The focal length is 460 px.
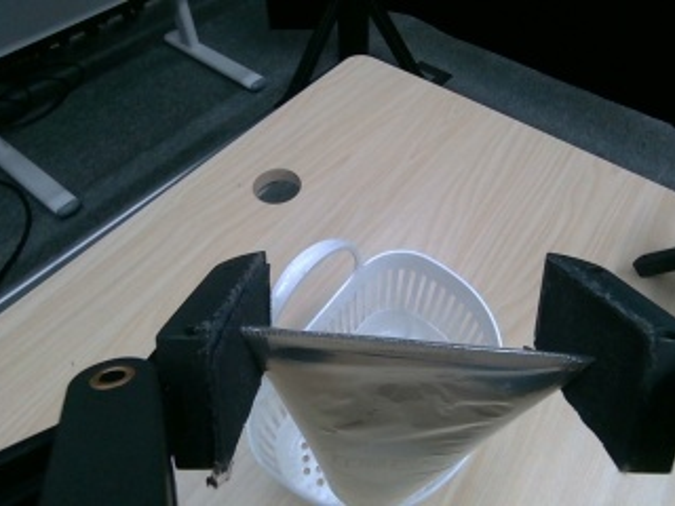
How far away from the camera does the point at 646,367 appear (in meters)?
0.07

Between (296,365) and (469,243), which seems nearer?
(296,365)

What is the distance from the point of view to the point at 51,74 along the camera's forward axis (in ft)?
5.61

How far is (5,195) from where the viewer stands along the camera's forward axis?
139.1cm

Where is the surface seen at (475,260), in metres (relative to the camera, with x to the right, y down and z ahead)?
(0.128, 0.007, 0.418)

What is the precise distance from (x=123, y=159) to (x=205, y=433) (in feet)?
5.13

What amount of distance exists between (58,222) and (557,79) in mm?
1549

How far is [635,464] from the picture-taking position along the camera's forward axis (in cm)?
7.0

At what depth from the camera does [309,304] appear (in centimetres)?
40.0

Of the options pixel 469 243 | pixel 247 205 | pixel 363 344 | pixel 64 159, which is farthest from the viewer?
pixel 64 159

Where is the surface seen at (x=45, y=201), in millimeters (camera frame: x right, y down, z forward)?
(-818, -145, 1330)

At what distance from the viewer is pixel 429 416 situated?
0.282 feet

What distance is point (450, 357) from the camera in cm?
7.2

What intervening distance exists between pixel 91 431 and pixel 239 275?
0.04m

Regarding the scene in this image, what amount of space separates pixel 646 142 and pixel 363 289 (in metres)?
1.40

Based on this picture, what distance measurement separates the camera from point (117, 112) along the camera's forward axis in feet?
5.21

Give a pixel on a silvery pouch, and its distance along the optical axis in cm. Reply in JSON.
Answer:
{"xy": [414, 407], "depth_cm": 8.4}

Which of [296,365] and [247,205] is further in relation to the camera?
[247,205]
